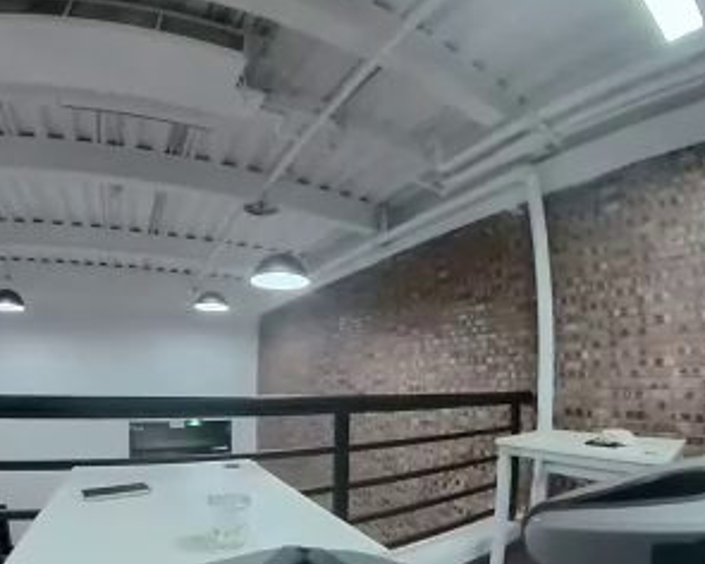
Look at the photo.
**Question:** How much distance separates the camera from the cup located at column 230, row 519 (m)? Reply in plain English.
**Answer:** Depth: 0.44 m.

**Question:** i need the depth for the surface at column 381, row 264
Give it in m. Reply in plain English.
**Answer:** I'd estimate 4.04 m.

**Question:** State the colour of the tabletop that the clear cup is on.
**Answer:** White

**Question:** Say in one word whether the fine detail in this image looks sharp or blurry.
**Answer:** Blurry

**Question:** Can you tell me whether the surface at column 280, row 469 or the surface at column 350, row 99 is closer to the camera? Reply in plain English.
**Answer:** The surface at column 350, row 99 is closer.

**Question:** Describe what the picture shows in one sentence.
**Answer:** An indoor space with a brick wall, hanging lamps and a dark railing, with a clear cup and a dark flat object on a white table in the foreground.

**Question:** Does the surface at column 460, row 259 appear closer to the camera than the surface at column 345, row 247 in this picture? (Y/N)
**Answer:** Y

